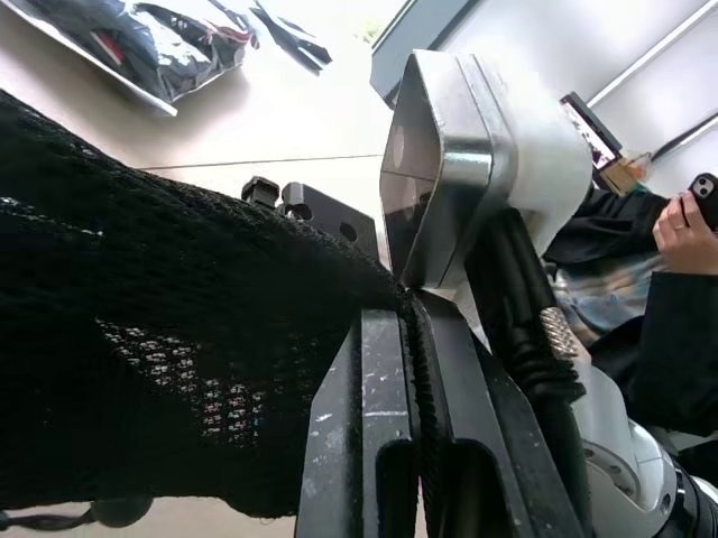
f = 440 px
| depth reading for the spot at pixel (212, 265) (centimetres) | 8.7 |
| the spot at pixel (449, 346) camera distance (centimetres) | 7.0 |
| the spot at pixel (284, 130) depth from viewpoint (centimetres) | 42.0 |
